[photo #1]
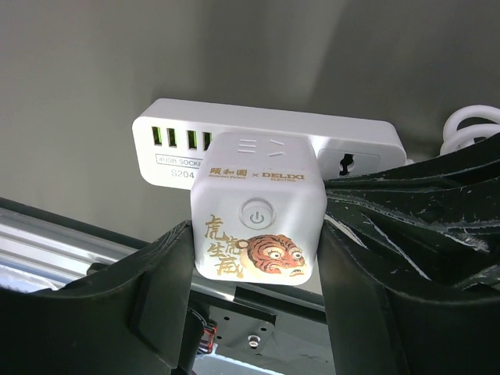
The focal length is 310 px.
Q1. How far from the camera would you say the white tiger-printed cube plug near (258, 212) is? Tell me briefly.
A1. Around 0.127 meters.

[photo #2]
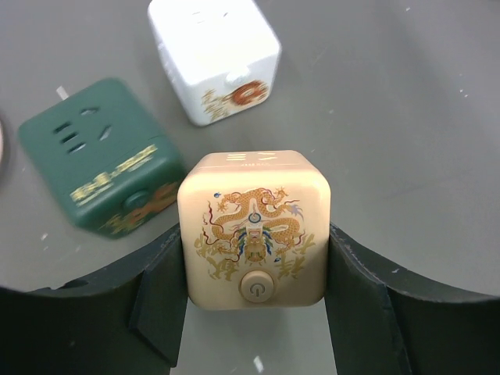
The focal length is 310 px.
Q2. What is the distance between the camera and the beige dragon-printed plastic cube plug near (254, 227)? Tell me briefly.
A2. Roughly 0.112 meters.

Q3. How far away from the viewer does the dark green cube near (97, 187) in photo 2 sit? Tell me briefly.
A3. 0.134 meters from the camera.

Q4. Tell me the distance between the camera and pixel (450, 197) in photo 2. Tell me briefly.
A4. Depth: 0.211 meters.

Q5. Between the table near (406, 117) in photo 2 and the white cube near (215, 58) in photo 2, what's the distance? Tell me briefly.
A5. approx 0.151 meters

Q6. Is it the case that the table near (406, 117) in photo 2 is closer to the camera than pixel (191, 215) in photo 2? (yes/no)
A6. no

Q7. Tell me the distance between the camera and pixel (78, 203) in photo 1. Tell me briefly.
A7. 0.270 meters, roughly.

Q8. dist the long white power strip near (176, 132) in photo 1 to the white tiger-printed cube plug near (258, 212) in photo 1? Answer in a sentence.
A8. That's roughly 0.082 meters.

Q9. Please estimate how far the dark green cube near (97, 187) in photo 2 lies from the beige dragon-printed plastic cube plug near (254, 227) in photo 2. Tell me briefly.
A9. Roughly 0.074 meters in a straight line.

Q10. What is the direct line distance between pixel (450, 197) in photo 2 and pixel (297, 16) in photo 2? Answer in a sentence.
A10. My estimate is 0.179 meters.

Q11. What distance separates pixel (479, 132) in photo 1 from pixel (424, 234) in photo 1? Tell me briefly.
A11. Approximately 0.077 meters.

